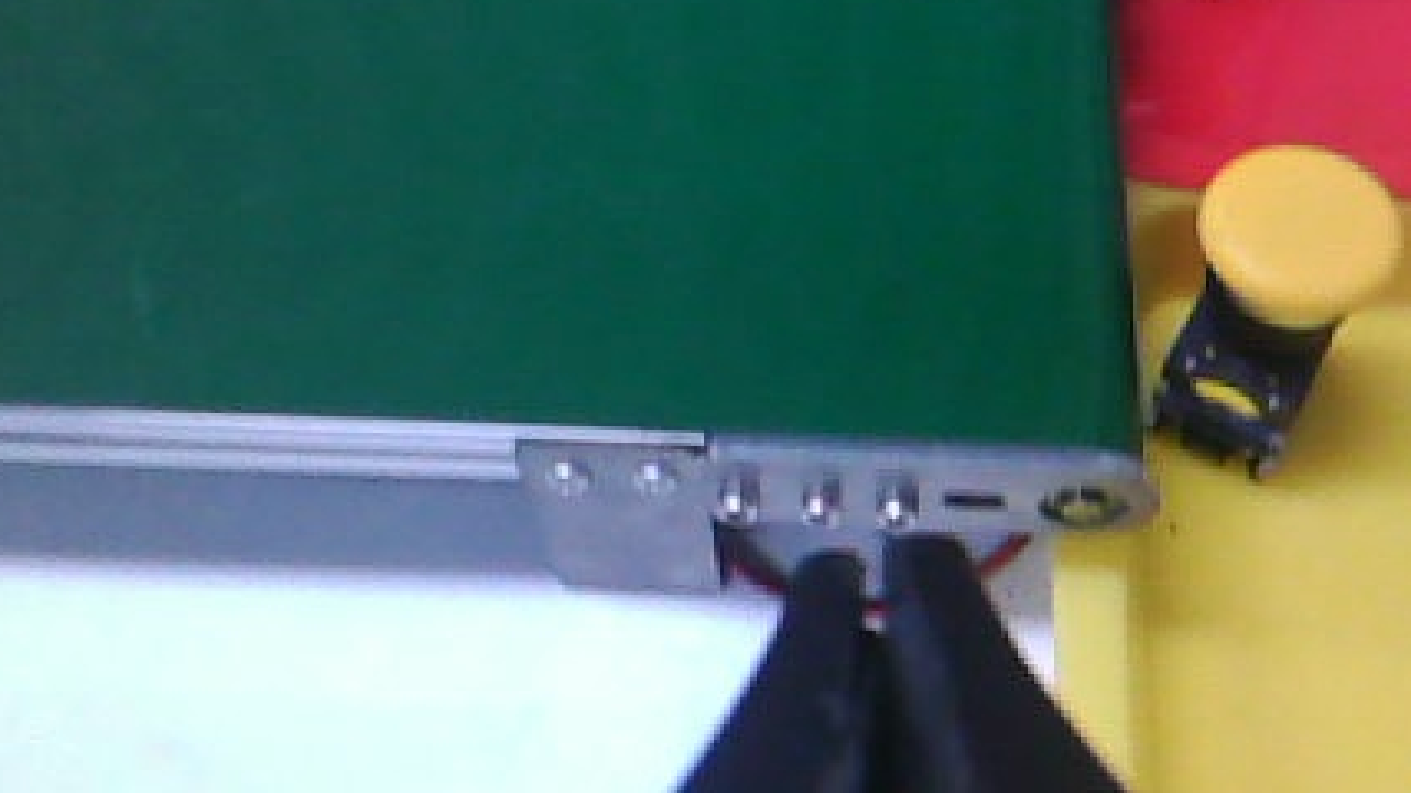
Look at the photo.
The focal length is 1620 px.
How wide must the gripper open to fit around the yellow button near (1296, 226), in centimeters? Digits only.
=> 3.6
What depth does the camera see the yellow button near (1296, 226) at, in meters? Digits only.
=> 0.304
